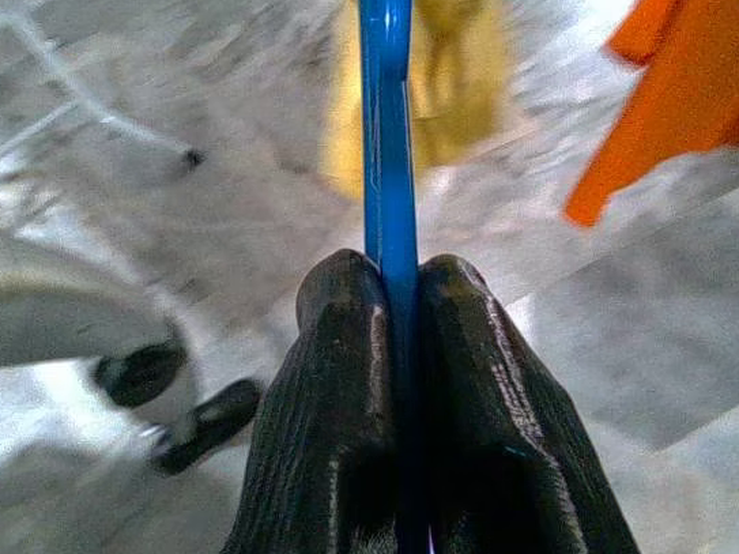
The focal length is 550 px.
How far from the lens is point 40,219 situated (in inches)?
39.86

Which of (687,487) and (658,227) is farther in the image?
(658,227)

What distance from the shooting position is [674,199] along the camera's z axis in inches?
38.92

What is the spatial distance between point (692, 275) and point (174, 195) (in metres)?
0.93

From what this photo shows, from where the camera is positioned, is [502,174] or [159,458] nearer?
[159,458]

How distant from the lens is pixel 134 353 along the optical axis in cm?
49.5

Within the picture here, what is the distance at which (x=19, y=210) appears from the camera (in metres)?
1.02

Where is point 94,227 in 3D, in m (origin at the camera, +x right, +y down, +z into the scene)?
(-0.507, -0.091, 0.994)

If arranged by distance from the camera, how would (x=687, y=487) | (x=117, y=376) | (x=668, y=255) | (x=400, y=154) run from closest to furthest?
(x=400, y=154) < (x=117, y=376) < (x=687, y=487) < (x=668, y=255)

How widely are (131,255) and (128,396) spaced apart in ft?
1.66

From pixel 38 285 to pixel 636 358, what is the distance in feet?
2.67

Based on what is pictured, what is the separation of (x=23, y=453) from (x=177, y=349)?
1.710 feet

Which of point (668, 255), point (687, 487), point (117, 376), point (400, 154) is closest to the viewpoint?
point (400, 154)

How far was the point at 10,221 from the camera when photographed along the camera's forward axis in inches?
39.99

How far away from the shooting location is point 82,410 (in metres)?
0.88

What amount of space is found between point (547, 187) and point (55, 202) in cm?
93.4

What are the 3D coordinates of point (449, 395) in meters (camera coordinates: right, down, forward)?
(0.010, 0.014, 0.066)

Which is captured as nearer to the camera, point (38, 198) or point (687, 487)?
point (687, 487)

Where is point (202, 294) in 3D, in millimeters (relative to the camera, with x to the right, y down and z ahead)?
(-283, 30, 922)

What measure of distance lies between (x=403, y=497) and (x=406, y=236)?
4.2 centimetres

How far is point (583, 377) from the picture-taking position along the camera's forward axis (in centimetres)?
84.0

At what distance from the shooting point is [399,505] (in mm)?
67

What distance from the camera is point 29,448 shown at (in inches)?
34.08
